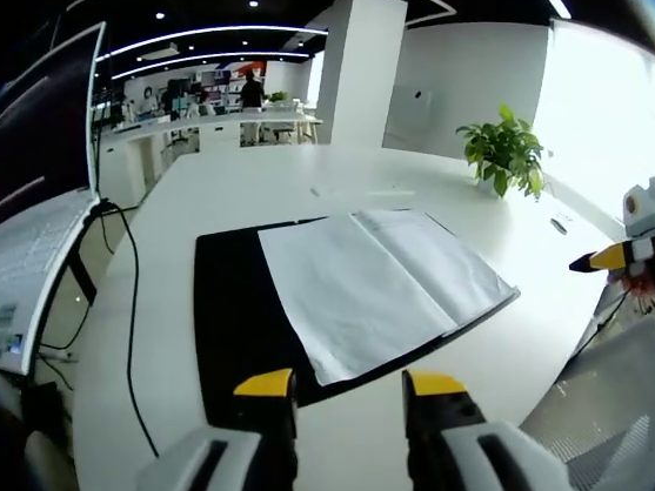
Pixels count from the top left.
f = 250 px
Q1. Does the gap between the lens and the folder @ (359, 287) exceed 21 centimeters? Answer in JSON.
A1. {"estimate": true}

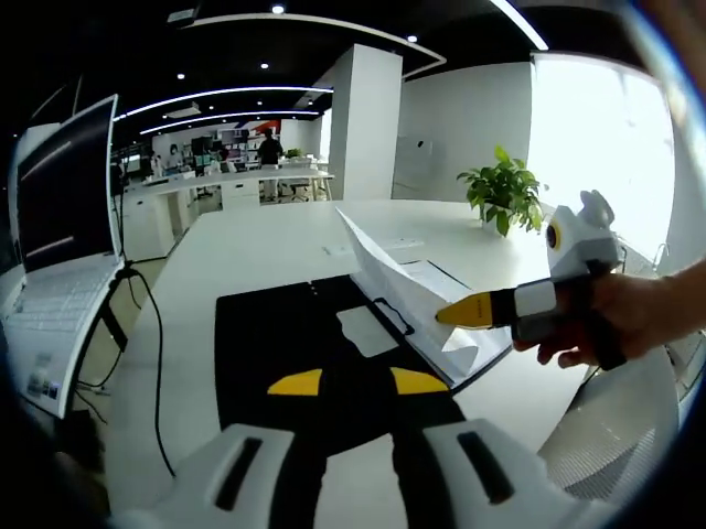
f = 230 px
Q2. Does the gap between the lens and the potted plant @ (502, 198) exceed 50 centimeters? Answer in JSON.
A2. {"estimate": true}

